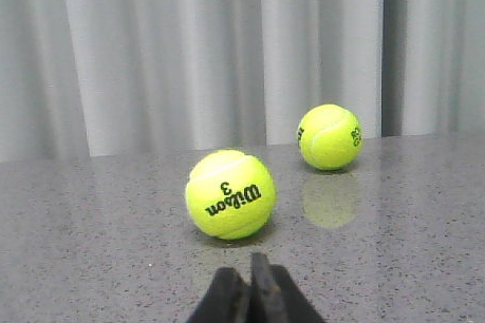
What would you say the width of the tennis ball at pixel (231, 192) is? 0.064 m
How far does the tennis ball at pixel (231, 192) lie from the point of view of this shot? 0.364 m
